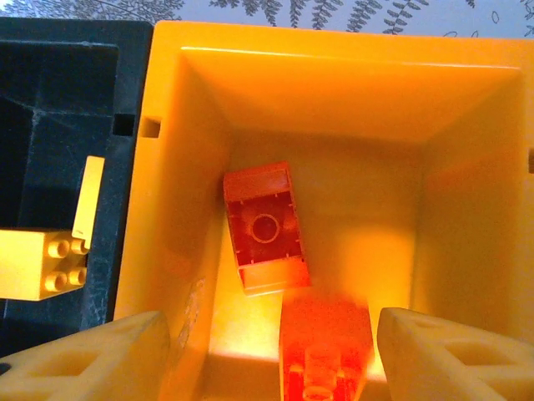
so is the red-orange brick located at (x=325, y=351) left of the tool tip or what
Answer in JSON.
=> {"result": false}
so is the black bin located at (x=50, y=109) left of the tool tip or what
Answer in JSON.
=> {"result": true}
so is the yellow brick located at (x=37, y=263) left of the tool tip or what
Answer in JSON.
=> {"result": true}
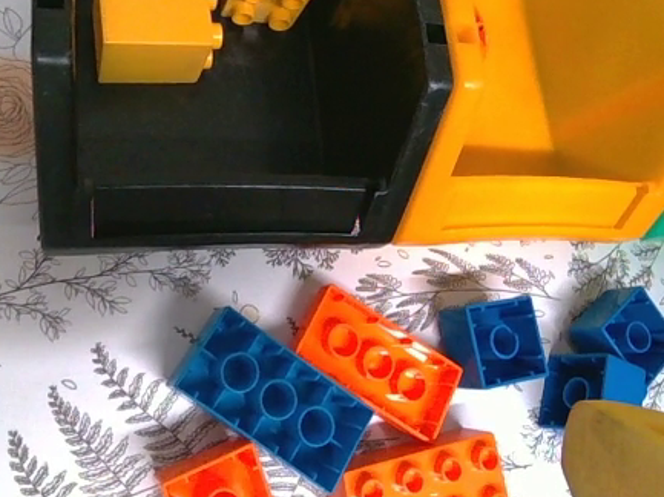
so is the black bin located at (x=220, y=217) left of the tool tip or what
Answer in JSON.
=> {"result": true}
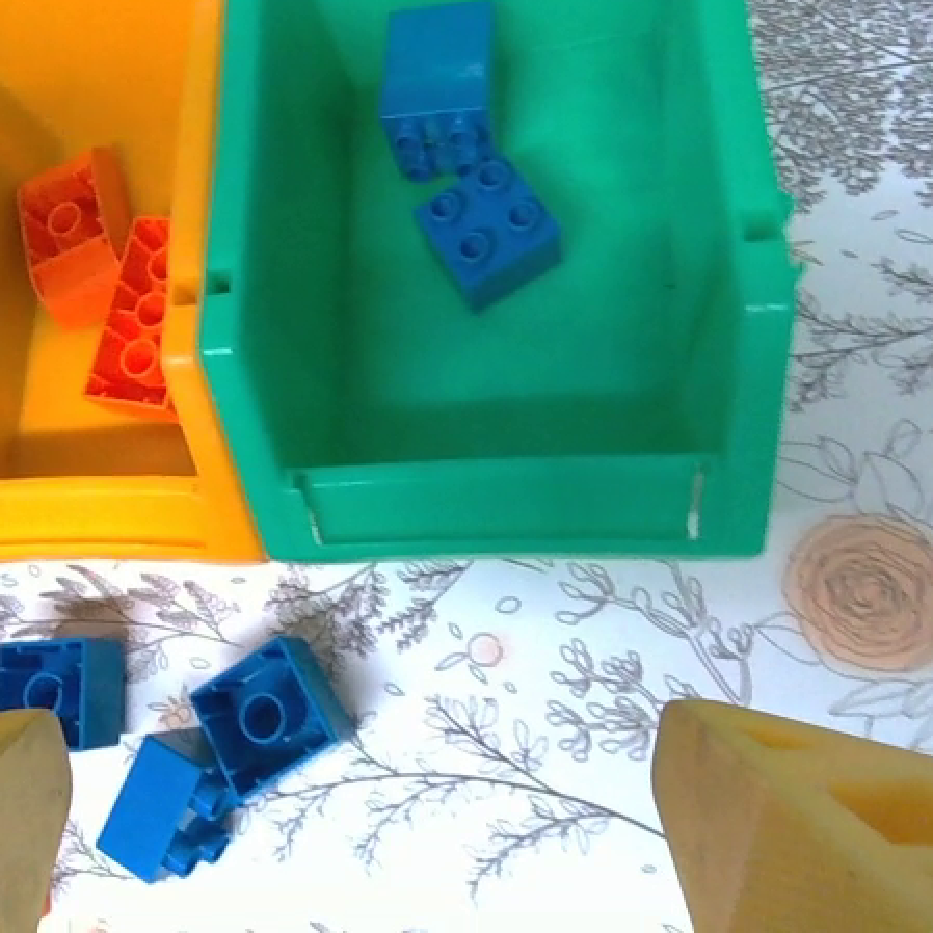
so is the green bin located at (x=514, y=508) left of the tool tip or what
Answer in JSON.
=> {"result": false}
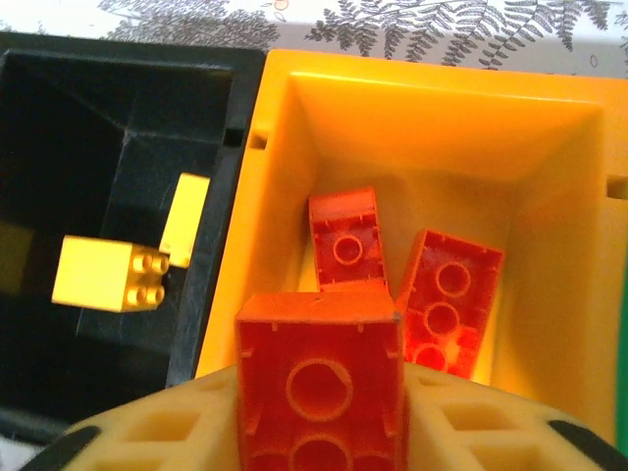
so is the open orange rectangular plastic bin located at (x=442, y=129) left of the tool tip or what
Answer in JSON.
=> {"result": false}
